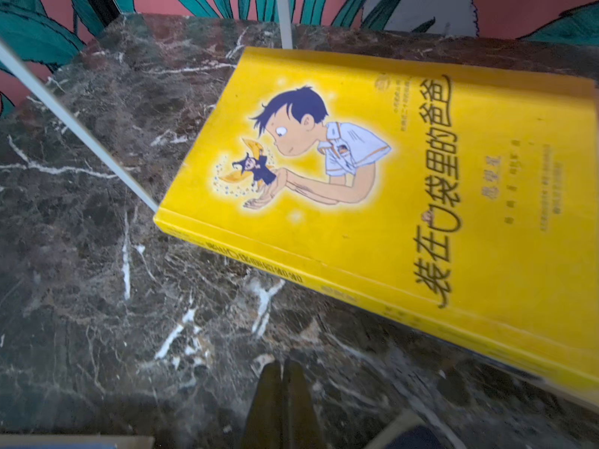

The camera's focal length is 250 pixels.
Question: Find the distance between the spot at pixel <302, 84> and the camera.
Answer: 17.6 centimeters

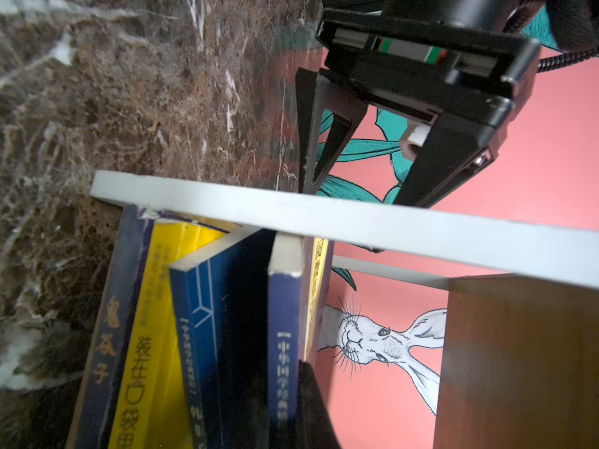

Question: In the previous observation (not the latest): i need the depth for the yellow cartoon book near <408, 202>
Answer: 13.4 centimeters

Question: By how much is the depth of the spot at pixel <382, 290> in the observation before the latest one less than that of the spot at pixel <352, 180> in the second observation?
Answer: 31.3 centimeters

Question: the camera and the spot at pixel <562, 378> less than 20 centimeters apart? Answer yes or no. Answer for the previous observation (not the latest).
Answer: Yes

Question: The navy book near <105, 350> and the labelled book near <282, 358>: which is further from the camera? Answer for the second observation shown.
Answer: The navy book

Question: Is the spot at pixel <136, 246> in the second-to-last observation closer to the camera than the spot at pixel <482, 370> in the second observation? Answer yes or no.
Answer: No

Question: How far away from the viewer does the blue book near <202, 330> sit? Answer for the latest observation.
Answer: 8.5 centimeters

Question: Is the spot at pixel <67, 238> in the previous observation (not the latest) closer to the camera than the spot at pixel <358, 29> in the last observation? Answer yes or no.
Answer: No

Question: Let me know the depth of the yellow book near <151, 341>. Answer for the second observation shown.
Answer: 8.1 centimeters

